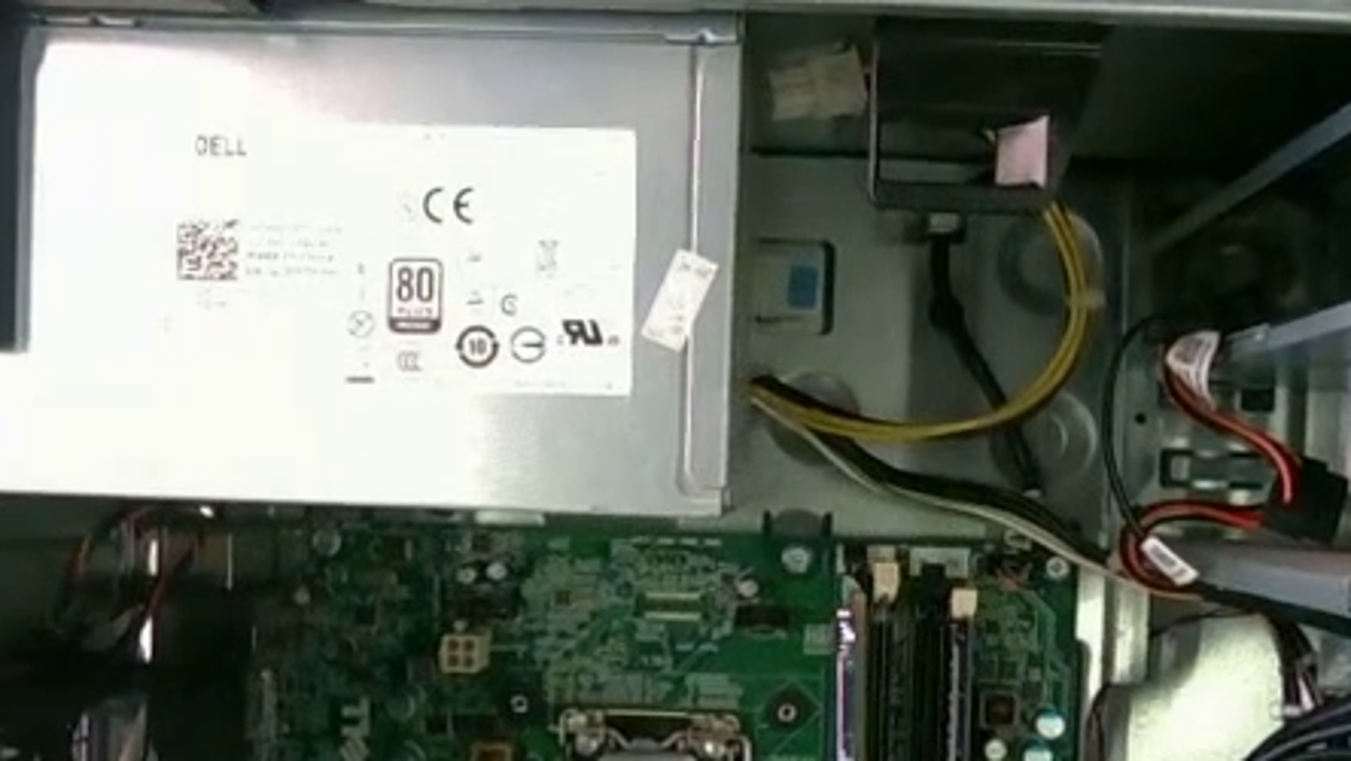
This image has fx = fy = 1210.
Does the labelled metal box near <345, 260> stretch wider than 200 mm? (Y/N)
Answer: N
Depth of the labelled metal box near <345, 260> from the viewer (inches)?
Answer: 7.6
